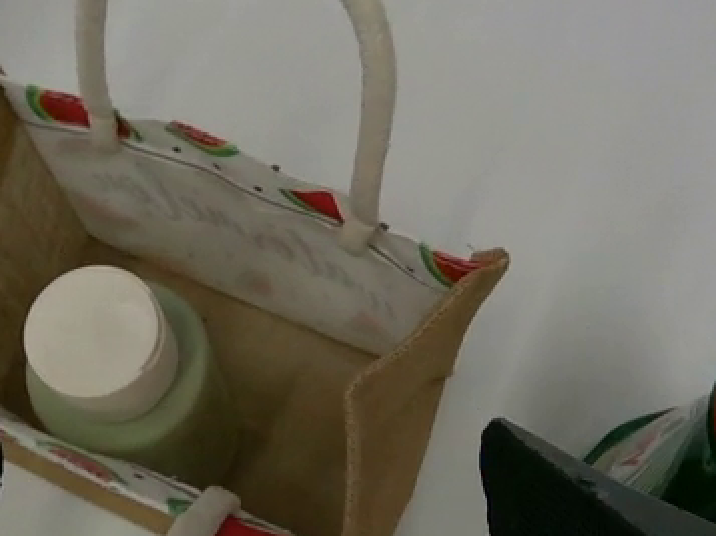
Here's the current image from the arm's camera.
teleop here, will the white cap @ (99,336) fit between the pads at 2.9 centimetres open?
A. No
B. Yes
A. No
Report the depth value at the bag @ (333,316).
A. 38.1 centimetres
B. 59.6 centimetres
A. 38.1 centimetres
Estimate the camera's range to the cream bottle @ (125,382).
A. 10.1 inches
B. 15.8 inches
A. 10.1 inches
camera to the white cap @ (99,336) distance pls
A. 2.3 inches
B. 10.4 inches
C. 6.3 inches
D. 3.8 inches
B. 10.4 inches
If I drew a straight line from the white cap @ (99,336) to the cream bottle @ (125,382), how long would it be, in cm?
1.9 centimetres
